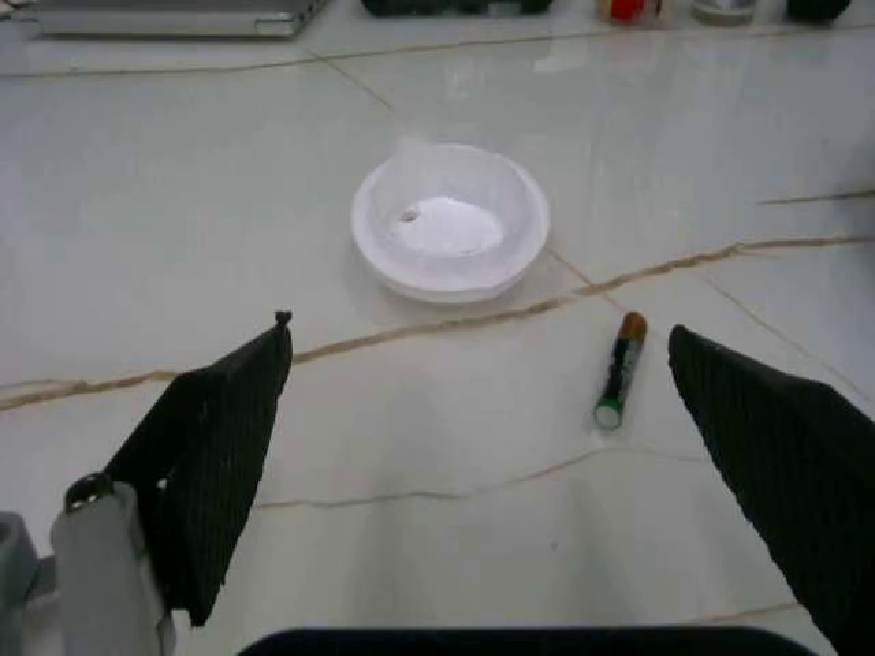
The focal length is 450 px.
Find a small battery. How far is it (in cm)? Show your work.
Pixel: (617, 371)
Edge pixels: (603, 430), (637, 311)
Apparent span = √((637 − 603)² + (430 − 311)²) = 124 px
Actual span ≈ 4.7 cm
Distance from the camera = focal length × actual span ÷ apparent span = 450 × 4.7 ÷ 124 = 17.1 cm
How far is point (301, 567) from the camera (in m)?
0.14
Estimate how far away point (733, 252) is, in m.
0.22
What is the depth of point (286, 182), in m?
0.28
